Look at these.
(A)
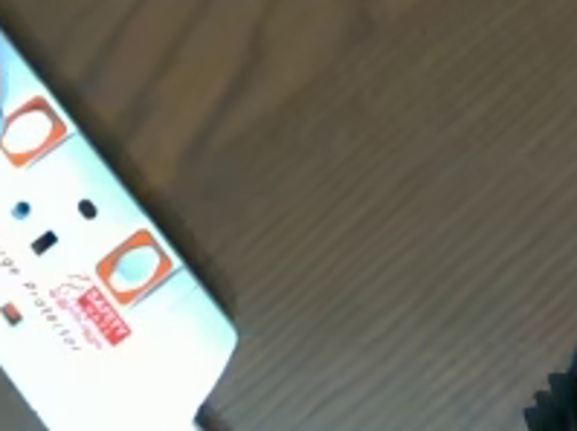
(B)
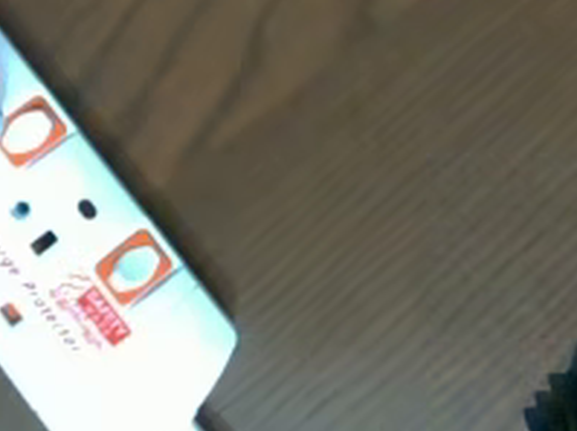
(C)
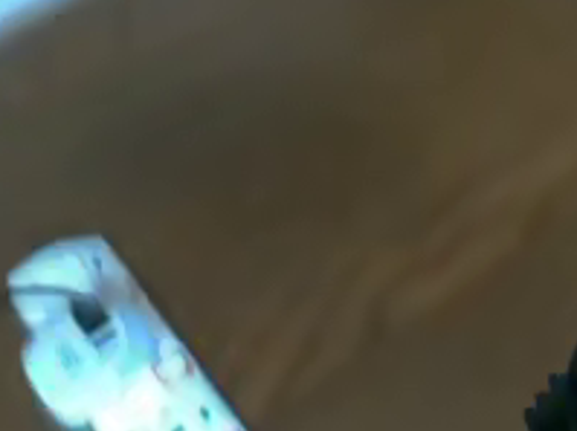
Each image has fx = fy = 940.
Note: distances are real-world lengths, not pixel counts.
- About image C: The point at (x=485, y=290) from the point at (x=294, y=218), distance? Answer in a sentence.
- The segment joining the point at (x=485, y=290) and the point at (x=294, y=218) has a length of 11.4 cm.
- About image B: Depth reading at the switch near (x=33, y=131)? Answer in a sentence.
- From the look of it, the switch near (x=33, y=131) is 29.3 cm from the camera.
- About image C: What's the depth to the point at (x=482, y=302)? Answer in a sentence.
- Measured from the camera, the point at (x=482, y=302) is 57.5 cm away.
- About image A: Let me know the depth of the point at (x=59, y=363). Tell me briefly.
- The depth at the point at (x=59, y=363) is 29.6 cm.
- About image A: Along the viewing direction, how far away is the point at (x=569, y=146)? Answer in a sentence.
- In camera coordinates, the point at (x=569, y=146) has a depth of 33.5 cm.
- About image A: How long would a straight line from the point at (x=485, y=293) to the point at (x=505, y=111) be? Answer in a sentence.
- The distance from the point at (x=485, y=293) to the point at (x=505, y=111) is 6.0 cm.
